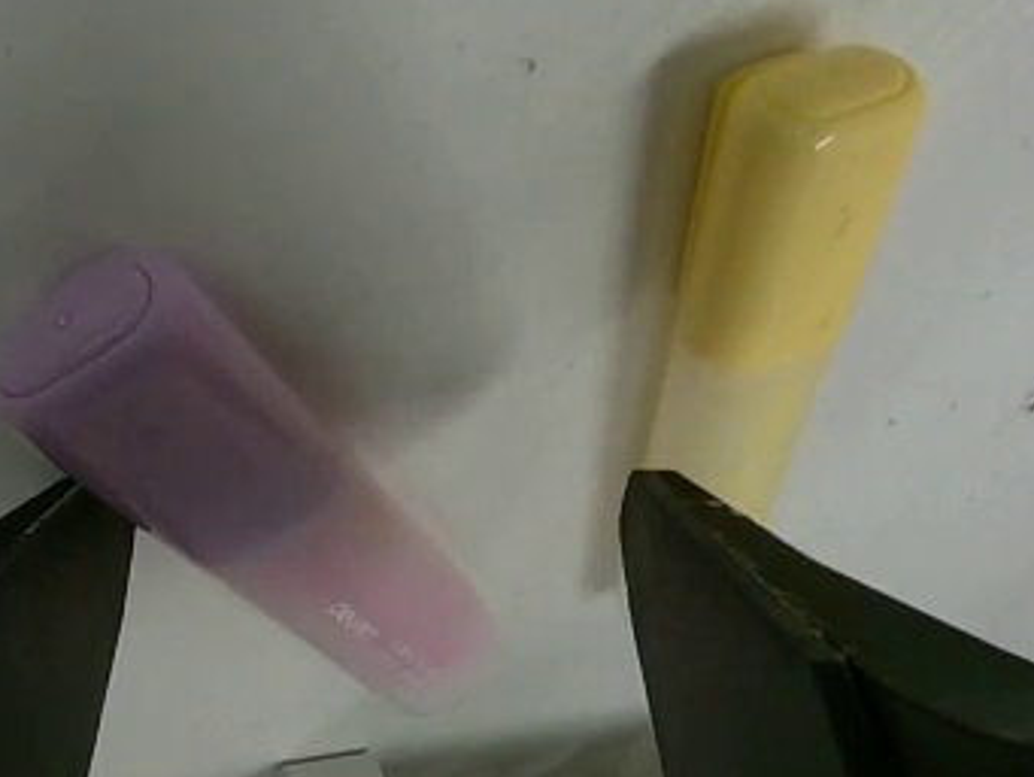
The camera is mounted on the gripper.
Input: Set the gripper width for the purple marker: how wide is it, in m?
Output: 0.021 meters.
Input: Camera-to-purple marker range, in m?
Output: 0.133 meters.
